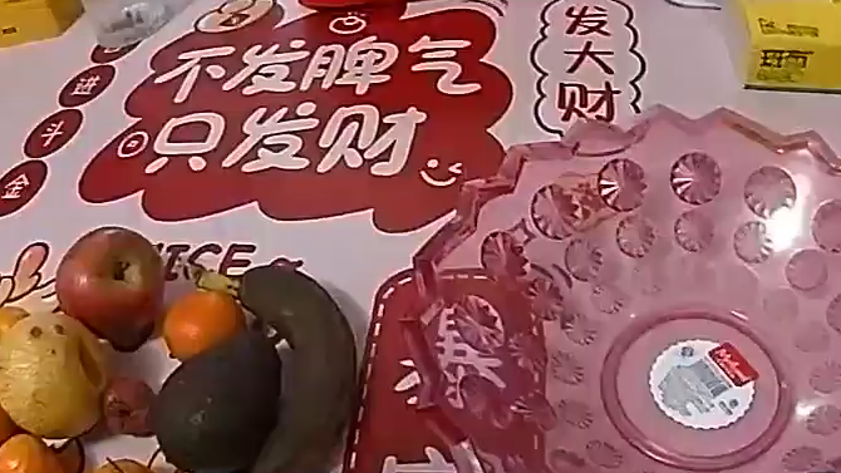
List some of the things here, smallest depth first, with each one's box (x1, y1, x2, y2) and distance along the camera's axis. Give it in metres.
small orange fruit: [162, 289, 245, 360], 0.375 m
red apple: [55, 227, 164, 351], 0.377 m

